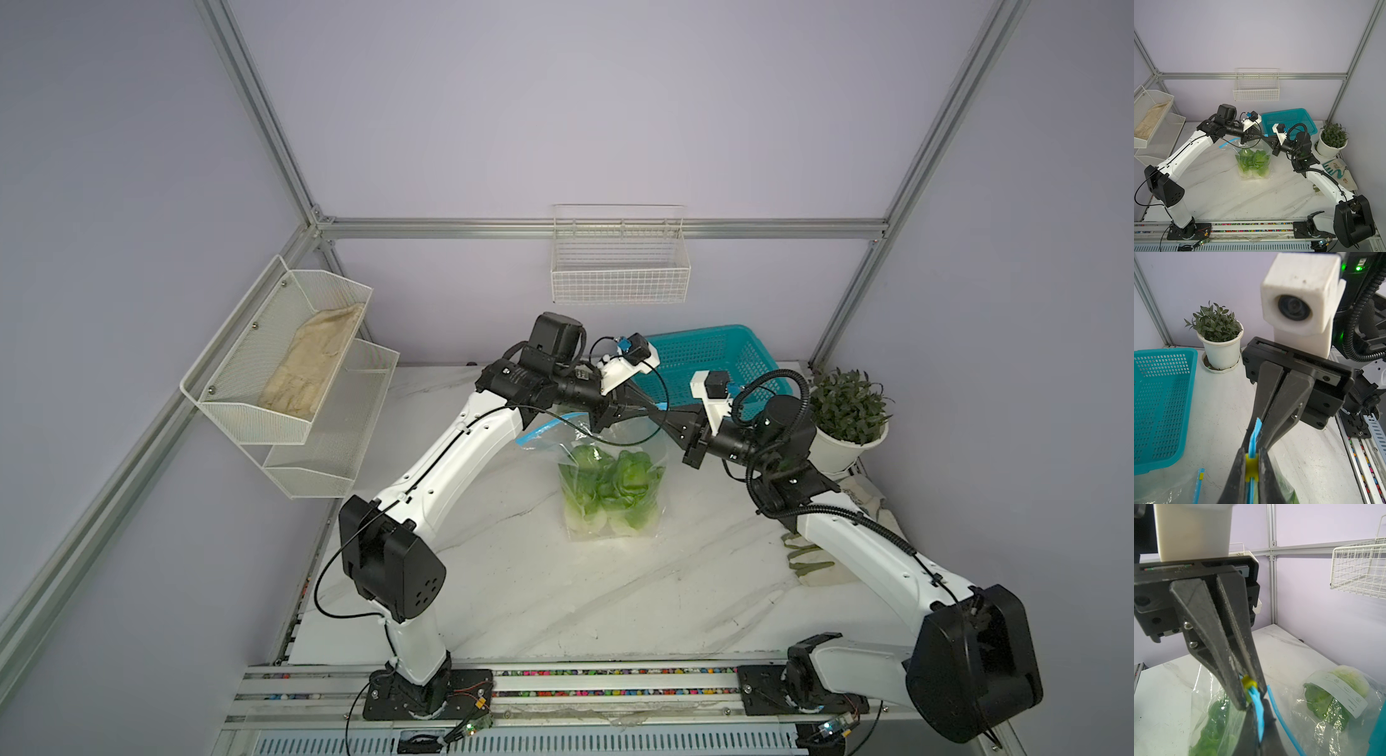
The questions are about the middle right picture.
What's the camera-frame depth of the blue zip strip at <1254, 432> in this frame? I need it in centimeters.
10.2 cm from the camera.
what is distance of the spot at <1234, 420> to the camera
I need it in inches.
I'd say 17.9 in.
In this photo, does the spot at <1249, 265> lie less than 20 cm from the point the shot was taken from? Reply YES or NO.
NO.
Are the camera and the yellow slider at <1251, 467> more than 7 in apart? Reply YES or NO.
NO.
